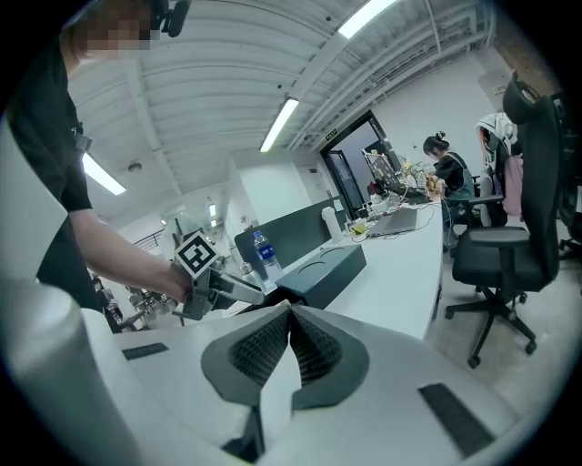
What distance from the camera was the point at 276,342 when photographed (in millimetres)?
81

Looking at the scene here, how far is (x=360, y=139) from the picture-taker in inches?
117.37

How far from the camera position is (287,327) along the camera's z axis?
0.315 feet

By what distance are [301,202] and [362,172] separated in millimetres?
2075

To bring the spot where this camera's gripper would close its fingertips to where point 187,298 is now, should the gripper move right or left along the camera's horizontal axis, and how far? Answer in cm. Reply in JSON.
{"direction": "left", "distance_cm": 18.3}

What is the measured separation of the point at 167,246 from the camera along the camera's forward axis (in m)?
3.656

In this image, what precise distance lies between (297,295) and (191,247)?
0.771 feet

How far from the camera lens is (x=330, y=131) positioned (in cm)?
265.3

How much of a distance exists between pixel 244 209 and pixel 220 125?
1715 millimetres

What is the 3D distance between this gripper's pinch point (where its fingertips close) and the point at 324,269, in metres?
0.248

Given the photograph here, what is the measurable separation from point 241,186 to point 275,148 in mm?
1282

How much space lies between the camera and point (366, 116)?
240.0cm

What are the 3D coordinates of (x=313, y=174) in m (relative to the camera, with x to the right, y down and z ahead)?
(0.586, -1.643, 3.462)

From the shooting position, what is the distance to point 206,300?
213 mm

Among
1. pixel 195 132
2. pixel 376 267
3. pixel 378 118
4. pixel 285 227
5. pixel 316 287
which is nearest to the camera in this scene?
pixel 316 287

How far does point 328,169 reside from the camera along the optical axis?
12.376 ft

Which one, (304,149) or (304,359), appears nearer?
(304,359)

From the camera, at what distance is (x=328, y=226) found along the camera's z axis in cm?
78.6

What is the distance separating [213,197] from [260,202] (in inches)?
79.35

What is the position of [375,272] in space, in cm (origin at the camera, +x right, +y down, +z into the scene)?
(22.6, 9.9, 33.2)

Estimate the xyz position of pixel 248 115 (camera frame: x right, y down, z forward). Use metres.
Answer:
(-0.688, -1.956, 1.753)

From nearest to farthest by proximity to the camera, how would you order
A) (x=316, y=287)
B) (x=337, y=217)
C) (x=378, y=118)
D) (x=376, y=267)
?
1. (x=316, y=287)
2. (x=376, y=267)
3. (x=337, y=217)
4. (x=378, y=118)

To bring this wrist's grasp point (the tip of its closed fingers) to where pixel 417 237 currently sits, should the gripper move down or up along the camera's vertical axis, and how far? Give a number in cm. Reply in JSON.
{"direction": "up", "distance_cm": 4.9}

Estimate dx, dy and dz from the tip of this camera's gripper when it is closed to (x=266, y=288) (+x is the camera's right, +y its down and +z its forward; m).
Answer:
(-0.091, 0.161, 0.424)

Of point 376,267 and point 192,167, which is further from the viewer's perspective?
point 192,167

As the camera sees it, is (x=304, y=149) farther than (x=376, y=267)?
Yes

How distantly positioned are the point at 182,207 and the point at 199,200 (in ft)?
1.755
